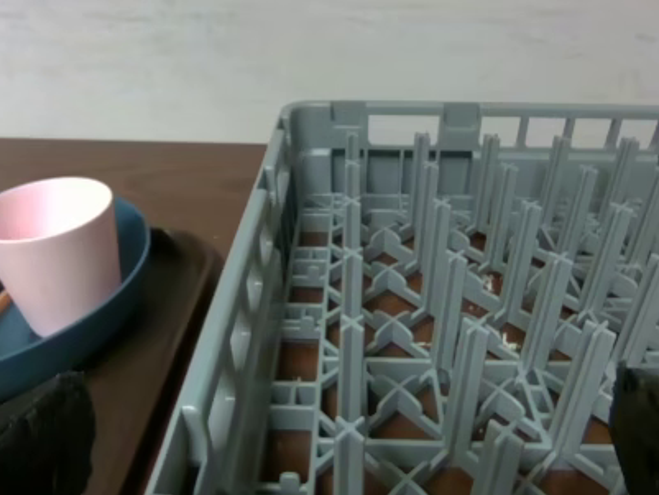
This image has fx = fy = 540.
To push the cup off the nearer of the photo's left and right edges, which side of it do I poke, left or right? Right
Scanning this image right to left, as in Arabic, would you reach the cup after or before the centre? After
